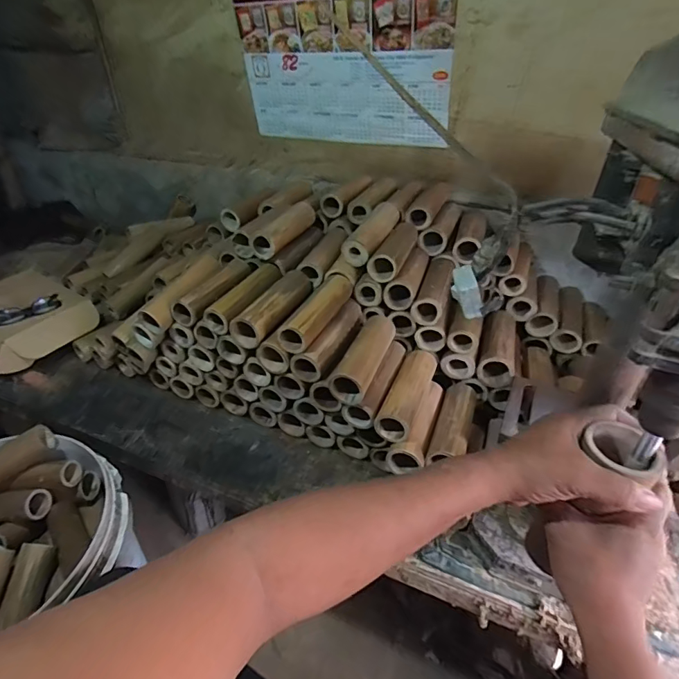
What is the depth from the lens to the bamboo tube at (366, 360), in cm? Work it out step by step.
Edges: (390, 319), (337, 400)
True size parallel to the image plane ≈ 15.3 cm
Size in the image = √((390 - 337)² + (400 - 319)²) = 97 px
Focal length ≈ 450 px
Distance = focal length · true size / size in the image = 450 · 15.3 / 97 = 71.0 cm
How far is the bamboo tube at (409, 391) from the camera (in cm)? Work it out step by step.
Edges: (428, 352), (385, 439)
True size parallel to the image plane ≈ 15.7 cm
Size in the image = √((428 - 385)² + (439 - 352)²) = 97 px
Distance = focal length · true size / size in the image = 450 · 15.7 / 97 = 72.8 cm
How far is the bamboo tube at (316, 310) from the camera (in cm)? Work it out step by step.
Edges: (349, 280), (283, 349)
True size parallel to the image plane ≈ 15.6 cm
Size in the image = √((349 - 283)² + (349 - 280)²) = 95 px
Distance = focal length · true size / size in the image = 450 · 15.6 / 95 = 73.9 cm
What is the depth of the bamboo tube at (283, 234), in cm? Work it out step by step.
Edges: (255, 252), (313, 207)
True size parallel to the image plane ≈ 14.5 cm
Size in the image = √((313 - 255)² + (252 - 207)²) = 73 px
Distance = focal length · true size / size in the image = 450 · 14.5 / 73 = 89.4 cm
